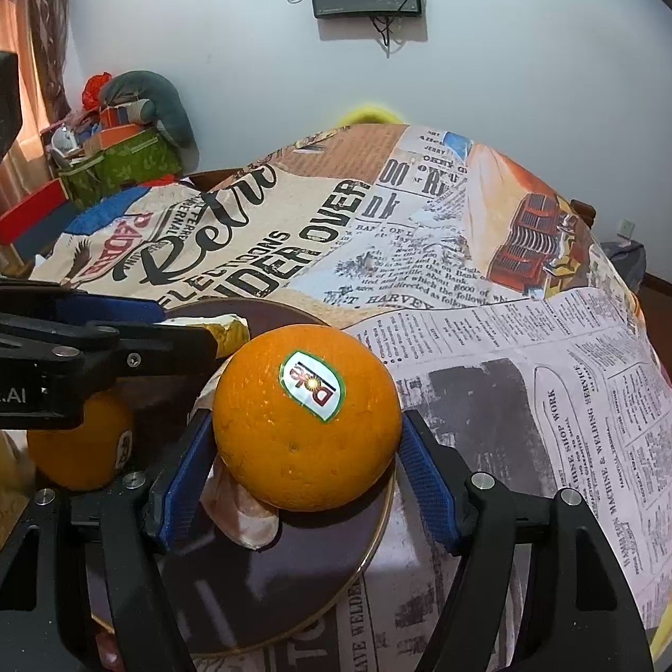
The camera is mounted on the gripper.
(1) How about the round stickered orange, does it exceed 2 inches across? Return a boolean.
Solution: true
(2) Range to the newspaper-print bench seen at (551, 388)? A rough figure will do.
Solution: ~6 inches
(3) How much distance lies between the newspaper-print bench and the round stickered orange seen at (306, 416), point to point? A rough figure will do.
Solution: ~6 inches
